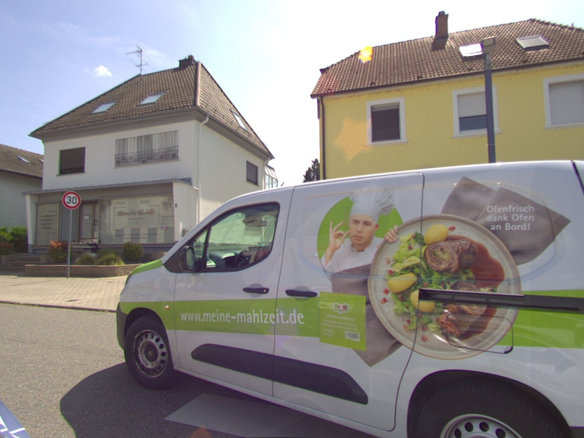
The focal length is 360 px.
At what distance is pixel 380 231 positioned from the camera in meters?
2.18

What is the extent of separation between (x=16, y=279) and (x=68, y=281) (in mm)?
2736

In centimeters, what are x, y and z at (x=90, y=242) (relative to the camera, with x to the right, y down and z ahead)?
(-1064, 120, 1883)

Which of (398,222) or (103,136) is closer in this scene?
(398,222)

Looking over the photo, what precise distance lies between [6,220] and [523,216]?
30773 mm

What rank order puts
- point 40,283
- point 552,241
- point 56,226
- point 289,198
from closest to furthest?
point 552,241
point 289,198
point 40,283
point 56,226

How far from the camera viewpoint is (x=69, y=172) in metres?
20.5

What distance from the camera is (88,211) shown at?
1919cm

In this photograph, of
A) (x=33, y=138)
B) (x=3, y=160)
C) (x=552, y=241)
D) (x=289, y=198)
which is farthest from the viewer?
(x=3, y=160)

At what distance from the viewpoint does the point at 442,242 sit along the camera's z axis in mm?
1958

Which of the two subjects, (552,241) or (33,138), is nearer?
(552,241)

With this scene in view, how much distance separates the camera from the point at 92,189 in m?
17.5

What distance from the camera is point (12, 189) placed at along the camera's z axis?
2488 centimetres

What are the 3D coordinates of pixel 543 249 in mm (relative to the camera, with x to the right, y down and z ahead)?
(1146, 137, 1712)

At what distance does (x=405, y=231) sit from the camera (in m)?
2.10

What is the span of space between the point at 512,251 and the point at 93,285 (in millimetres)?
11188

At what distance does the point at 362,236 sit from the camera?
7.34 ft

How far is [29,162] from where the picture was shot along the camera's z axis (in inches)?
1113

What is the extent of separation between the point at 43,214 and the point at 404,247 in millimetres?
22008

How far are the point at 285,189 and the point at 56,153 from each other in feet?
72.7

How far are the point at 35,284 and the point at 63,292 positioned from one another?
2.64m

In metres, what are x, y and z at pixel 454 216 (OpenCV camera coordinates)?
(0.86, -0.01, 1.97)

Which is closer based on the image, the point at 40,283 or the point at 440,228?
the point at 440,228
